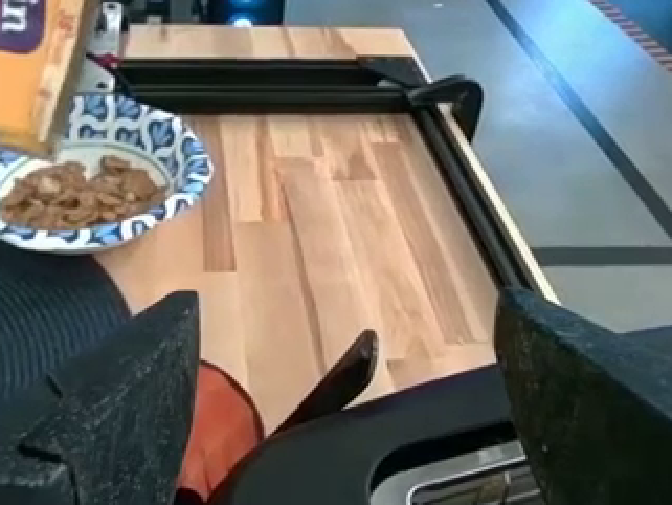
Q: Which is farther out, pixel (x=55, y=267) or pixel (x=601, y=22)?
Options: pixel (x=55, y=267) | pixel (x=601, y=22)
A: pixel (x=601, y=22)
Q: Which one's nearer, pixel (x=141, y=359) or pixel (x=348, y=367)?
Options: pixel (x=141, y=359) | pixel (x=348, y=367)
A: pixel (x=141, y=359)
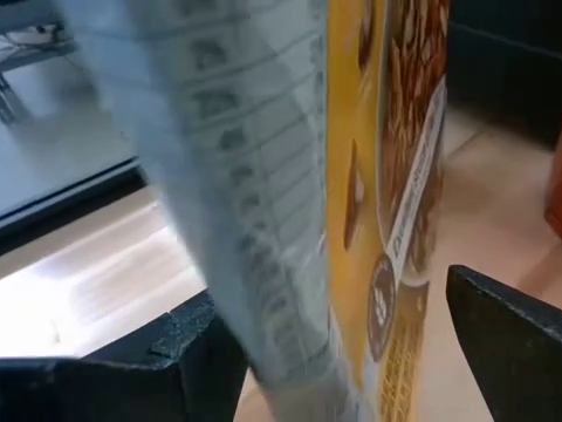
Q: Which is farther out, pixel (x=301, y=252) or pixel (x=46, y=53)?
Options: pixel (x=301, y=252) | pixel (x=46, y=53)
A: pixel (x=46, y=53)
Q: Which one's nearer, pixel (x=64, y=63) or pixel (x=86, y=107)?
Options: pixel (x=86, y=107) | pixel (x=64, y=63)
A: pixel (x=86, y=107)
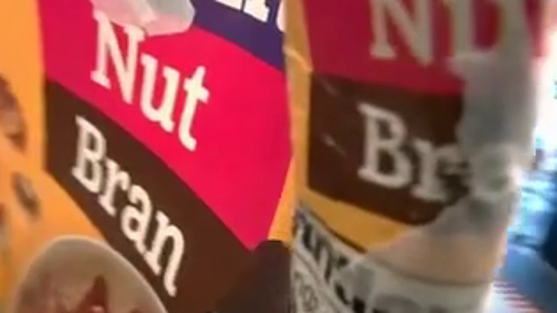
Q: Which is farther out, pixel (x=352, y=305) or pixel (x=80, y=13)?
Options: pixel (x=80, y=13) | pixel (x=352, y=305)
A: pixel (x=80, y=13)
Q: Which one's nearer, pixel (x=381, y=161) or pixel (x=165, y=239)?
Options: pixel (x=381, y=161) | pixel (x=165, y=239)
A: pixel (x=381, y=161)
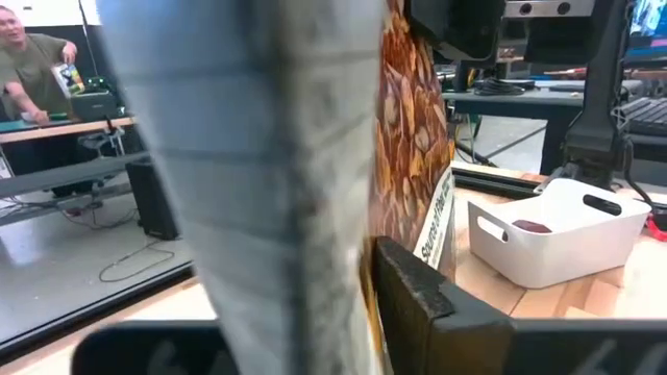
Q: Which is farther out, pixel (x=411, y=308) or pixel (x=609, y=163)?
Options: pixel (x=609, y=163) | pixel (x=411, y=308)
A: pixel (x=609, y=163)
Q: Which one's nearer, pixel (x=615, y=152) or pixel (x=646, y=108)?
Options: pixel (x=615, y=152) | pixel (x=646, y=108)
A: pixel (x=615, y=152)
